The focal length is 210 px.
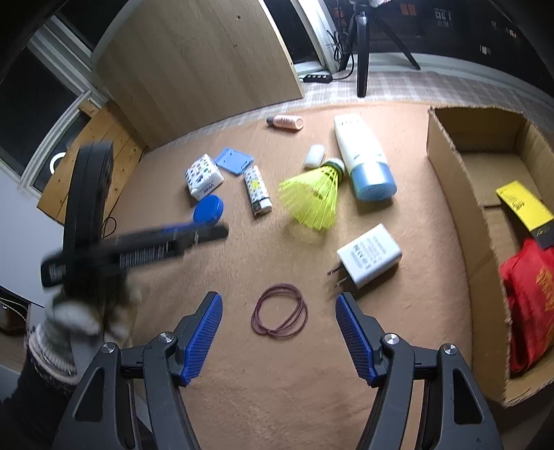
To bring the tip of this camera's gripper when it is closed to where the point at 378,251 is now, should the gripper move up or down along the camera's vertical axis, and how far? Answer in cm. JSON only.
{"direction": "up", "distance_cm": 2.7}

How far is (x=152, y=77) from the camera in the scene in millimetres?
349

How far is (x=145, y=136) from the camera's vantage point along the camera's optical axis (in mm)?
550

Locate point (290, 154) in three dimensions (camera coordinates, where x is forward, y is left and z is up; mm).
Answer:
(282, -17, 120)

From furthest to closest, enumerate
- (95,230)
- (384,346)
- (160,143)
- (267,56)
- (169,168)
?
(160,143) → (169,168) → (267,56) → (95,230) → (384,346)

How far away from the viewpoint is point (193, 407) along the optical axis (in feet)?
0.60

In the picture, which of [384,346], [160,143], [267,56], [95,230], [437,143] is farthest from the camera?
[160,143]

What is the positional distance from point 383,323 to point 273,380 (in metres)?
0.11

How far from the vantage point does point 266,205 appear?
247 mm

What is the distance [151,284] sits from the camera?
0.30 m

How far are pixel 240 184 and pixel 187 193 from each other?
12.3 centimetres

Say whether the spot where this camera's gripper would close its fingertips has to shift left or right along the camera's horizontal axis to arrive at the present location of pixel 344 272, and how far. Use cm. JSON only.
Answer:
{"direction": "right", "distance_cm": 6.0}

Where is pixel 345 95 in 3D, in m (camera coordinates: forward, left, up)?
(0.299, -0.119, 0.254)

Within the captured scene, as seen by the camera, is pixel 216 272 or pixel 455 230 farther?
pixel 216 272

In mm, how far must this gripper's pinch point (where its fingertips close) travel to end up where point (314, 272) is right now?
78

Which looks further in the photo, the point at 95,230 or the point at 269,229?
the point at 269,229

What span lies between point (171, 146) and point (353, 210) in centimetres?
54.4

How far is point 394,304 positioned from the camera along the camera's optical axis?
6.12 inches

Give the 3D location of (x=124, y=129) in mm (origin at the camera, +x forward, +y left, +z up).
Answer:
(550, 563, 405)

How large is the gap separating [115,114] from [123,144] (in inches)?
5.11

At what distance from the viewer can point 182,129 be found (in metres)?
0.49

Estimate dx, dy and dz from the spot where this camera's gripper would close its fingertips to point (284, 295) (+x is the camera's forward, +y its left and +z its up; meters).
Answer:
(0.074, -0.005, -0.017)

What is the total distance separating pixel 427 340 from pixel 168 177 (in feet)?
1.73

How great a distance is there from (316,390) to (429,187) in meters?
0.23

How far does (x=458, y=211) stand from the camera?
0.452ft

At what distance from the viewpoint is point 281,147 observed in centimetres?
29.6

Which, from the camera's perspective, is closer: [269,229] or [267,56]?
[269,229]
